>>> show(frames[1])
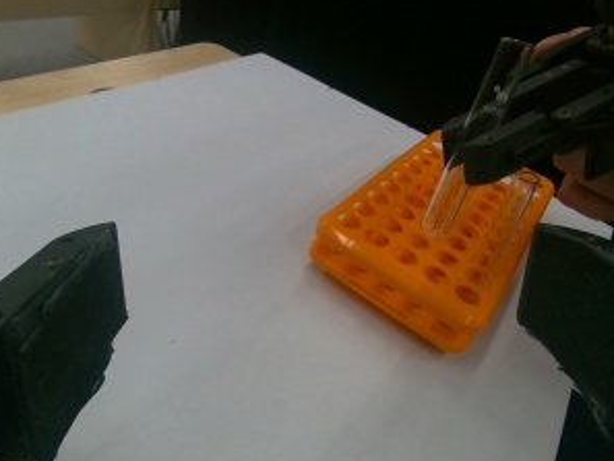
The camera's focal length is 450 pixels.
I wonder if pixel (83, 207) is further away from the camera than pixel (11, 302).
Yes
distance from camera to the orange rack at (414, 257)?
About 305 millimeters
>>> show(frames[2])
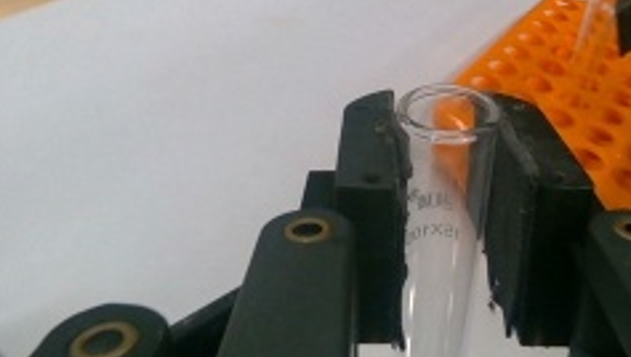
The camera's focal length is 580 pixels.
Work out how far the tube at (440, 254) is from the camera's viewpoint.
About 93 millimeters
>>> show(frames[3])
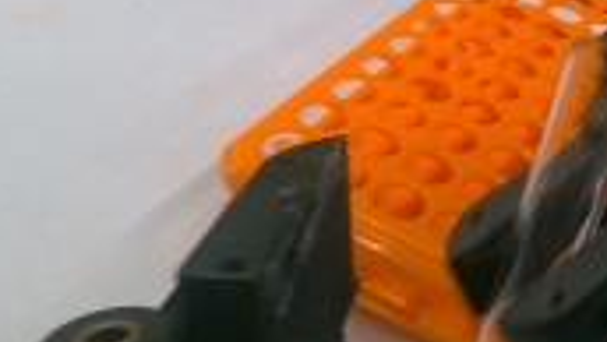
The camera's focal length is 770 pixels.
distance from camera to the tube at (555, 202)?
About 137 millimeters
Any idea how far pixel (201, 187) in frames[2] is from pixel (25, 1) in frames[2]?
About 277 millimeters
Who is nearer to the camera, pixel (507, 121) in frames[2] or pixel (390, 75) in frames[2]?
Pixel (507, 121) in frames[2]
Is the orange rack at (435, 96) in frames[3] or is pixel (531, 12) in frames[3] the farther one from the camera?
Pixel (531, 12) in frames[3]
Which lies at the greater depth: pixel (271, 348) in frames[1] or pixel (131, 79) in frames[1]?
Pixel (131, 79) in frames[1]
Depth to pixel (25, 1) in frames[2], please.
About 476 millimeters
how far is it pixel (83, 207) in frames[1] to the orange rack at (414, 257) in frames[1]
About 242 millimeters
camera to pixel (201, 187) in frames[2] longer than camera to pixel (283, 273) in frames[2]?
Yes
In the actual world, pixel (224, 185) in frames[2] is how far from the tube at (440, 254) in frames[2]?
About 233 millimeters
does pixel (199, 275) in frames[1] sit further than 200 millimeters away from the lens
Yes
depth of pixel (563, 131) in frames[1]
About 212 millimeters
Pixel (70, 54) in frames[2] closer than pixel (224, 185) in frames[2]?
No
